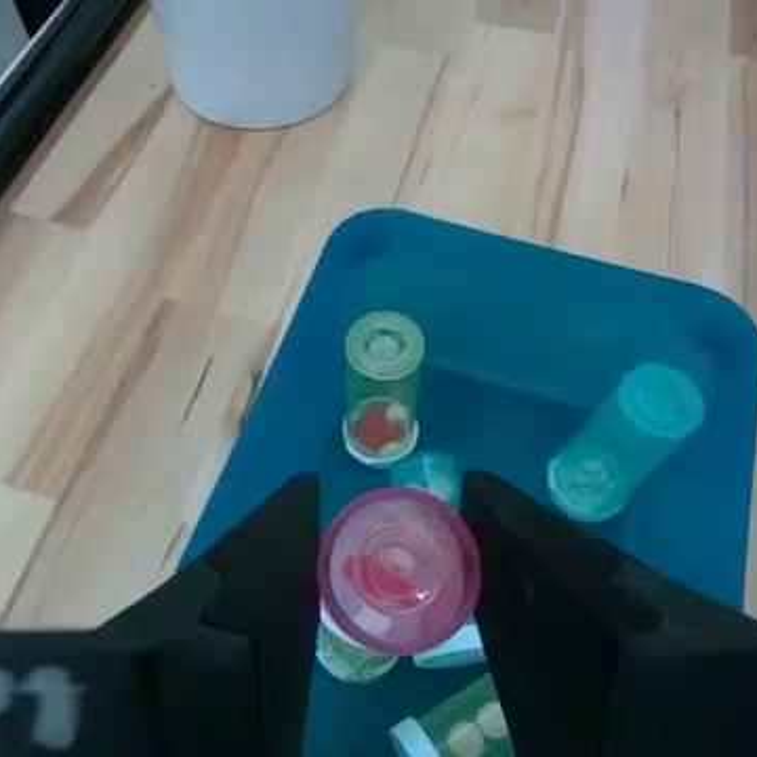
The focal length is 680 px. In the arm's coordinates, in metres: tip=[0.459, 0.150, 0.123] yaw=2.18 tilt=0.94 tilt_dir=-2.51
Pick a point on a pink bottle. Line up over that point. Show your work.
Pink bottle: at (400, 568)
Where the gripper would land: (400, 504)
Error right in the image ≈ -0.001 m
Error up in the image ≈ -0.014 m
Image right, in the arm's axes = (cos(yaw), sin(yaw)) = (cos(2.18), sin(2.18)) = (-0.572, 0.820)
Image up, in the arm's axes = (-sin(yaw), cos(yaw)) = (-0.820, -0.572)
Move = error right · image right + error up · image up = -0.001 · (-0.572, 0.820) + (-0.014) · (-0.820, -0.572) = (0.012, 0.007) m
Target = tip + move = (0.459, 0.150) + (0.012, 0.007) = (0.471, 0.157) m
Length of the move = √(0.012² + 0.007²) = 0.014 m
Lined up before moving (within 0.02 m)? 0.014 < 0.02, so yes
